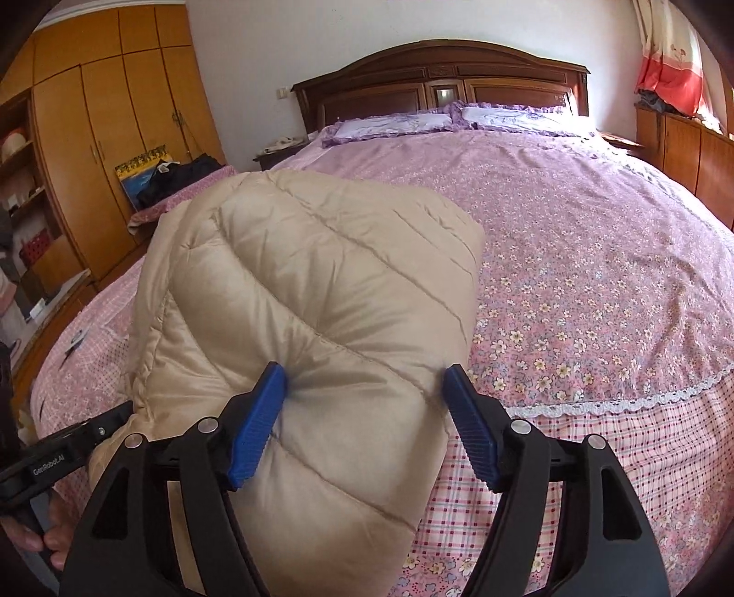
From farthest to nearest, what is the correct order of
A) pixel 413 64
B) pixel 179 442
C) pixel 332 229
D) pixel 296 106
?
1. pixel 296 106
2. pixel 413 64
3. pixel 332 229
4. pixel 179 442

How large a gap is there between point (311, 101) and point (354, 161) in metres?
1.353

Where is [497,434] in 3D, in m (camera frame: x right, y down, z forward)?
(0.039, 0.039, 0.070)

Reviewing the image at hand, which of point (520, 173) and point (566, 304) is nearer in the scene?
point (566, 304)

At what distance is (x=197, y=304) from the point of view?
12.6 cm

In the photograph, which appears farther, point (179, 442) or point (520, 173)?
point (520, 173)

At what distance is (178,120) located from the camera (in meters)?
1.591

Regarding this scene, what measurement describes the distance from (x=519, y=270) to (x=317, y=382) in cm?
22.3

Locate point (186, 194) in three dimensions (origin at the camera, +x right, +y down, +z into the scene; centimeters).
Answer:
(-101.5, -60.1, 130.8)

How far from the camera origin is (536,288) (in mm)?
221

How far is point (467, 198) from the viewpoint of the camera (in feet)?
1.343

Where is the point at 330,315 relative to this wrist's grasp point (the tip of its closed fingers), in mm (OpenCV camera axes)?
(-16, -30, -4)

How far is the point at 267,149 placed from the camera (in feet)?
5.810

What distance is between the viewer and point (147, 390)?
4.44 inches

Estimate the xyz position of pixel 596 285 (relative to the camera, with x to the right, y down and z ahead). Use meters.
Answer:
(0.217, -0.013, 0.199)

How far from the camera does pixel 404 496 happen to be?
9.1cm

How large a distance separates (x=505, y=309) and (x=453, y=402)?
14.3 centimetres

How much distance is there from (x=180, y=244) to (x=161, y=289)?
0.028 m

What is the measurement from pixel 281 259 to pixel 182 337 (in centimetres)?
6.7

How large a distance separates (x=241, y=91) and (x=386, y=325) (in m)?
2.612

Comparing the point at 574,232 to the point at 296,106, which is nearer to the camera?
the point at 574,232

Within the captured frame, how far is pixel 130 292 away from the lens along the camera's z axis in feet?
1.401

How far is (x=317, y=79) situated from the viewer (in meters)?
1.573

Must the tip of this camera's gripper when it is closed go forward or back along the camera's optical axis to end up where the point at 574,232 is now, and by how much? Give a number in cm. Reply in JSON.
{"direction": "forward", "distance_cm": 14.6}

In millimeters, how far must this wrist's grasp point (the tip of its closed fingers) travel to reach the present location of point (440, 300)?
54

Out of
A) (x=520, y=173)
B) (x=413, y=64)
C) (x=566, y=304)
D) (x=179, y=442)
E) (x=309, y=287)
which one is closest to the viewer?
(x=179, y=442)

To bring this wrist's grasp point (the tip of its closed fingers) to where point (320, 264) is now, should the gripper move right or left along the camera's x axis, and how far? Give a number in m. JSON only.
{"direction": "left", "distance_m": 0.021}
